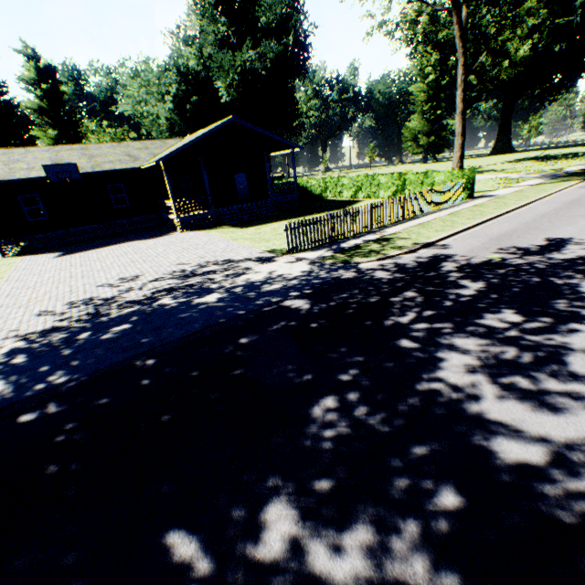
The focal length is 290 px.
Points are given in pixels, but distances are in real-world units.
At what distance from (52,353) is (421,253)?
11.1 metres

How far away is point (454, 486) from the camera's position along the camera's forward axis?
3162 millimetres

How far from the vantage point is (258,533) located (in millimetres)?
2969

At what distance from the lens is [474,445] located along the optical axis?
356 centimetres

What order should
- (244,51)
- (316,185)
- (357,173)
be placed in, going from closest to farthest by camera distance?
1. (316,185)
2. (244,51)
3. (357,173)

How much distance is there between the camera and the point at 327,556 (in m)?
2.73

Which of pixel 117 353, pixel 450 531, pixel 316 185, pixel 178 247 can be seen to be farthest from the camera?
pixel 316 185

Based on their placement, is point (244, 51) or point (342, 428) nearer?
point (342, 428)

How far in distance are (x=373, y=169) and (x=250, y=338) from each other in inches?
3021

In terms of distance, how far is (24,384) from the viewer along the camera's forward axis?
5.75m

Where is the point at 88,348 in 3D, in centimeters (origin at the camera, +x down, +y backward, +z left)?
(129, -670, 468)

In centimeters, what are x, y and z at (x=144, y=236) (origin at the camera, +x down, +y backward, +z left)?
(-392, -2042, 1031)

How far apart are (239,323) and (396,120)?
9069 cm

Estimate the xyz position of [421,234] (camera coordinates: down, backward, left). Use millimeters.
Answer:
(-2431, -12250, -5417)

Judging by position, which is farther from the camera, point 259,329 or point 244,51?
point 244,51

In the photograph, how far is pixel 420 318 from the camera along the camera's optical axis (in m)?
6.36

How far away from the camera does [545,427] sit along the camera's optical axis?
3680 millimetres

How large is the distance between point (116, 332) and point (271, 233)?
10.6 metres

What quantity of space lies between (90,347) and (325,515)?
6296mm

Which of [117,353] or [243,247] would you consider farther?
[243,247]

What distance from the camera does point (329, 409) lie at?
14.2 feet

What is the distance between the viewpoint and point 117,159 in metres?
21.4

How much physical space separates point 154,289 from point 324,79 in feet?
274
